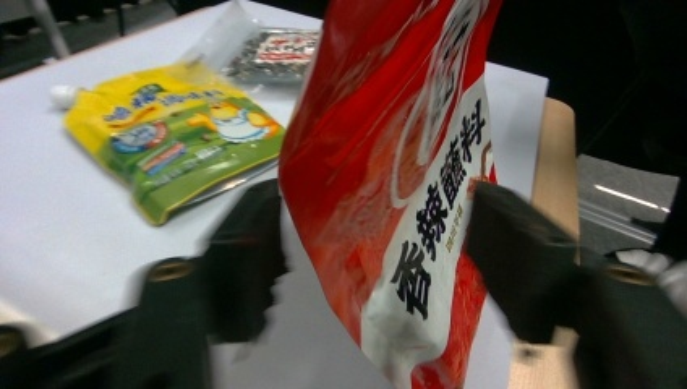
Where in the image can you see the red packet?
(389,187)

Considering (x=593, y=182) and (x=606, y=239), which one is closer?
(x=606, y=239)

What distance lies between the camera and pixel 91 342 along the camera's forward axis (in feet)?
0.231

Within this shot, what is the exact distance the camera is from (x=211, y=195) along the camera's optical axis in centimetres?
25.7

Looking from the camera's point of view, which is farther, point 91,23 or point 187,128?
point 91,23

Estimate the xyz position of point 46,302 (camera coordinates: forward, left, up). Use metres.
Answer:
(0.194, 0.165, -0.060)

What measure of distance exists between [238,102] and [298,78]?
68mm

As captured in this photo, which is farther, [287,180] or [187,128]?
[187,128]

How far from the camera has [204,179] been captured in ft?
0.818

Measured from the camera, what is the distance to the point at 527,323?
0.074 meters

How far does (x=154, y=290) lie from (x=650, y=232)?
158.4 centimetres

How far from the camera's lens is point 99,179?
264 mm

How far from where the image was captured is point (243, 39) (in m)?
0.433

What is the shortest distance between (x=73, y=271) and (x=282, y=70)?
10.10 inches

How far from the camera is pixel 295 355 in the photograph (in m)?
0.187

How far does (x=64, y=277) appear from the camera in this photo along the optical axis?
0.671 feet

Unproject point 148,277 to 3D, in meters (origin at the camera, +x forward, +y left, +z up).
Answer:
(0.070, 0.039, -0.017)

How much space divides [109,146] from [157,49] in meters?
0.218
